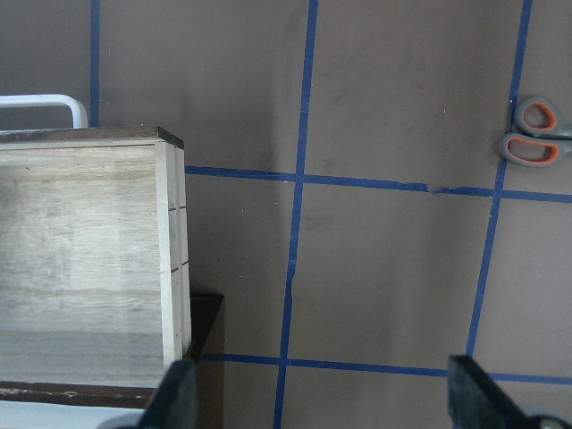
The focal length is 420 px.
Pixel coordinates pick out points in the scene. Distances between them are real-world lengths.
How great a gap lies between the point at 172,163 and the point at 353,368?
0.36 metres

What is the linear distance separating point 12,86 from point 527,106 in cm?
59.5

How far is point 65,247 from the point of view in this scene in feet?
1.28

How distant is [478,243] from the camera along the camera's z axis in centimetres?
50.8

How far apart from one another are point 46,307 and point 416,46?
471 mm

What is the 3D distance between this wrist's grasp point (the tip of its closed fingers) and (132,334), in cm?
28.8

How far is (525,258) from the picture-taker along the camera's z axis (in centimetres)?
51.2

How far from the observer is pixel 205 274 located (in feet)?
1.69

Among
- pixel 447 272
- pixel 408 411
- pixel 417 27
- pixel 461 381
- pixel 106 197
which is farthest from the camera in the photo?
pixel 408 411

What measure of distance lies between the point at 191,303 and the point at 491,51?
0.46m

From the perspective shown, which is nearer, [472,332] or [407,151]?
[407,151]

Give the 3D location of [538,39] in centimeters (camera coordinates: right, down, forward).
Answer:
(28.3, -19.9, 46.6)

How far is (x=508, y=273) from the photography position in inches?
20.28

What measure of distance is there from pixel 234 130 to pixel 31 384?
0.33 meters

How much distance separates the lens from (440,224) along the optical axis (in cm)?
50.4

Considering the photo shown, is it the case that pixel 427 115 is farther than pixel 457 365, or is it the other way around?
pixel 427 115

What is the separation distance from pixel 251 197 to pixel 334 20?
22.1 cm

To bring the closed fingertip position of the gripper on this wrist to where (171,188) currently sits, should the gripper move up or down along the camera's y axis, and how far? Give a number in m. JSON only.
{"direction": "up", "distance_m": 0.082}

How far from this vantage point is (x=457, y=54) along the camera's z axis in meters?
0.47

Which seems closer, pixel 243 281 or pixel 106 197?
pixel 106 197

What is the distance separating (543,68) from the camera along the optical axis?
47.1 cm

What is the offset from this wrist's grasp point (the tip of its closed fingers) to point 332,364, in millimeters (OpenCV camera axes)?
(47, 134, 377)

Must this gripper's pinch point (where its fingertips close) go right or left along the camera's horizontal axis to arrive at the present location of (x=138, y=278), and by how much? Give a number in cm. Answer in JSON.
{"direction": "left", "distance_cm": 15.3}

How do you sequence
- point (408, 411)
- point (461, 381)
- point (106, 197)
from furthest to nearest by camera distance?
1. point (408, 411)
2. point (106, 197)
3. point (461, 381)

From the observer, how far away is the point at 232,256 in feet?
1.68

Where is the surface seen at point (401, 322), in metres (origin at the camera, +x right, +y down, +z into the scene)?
(0.145, 0.134, 0.527)

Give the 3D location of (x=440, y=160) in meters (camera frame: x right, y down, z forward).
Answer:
(0.181, -0.066, 0.490)
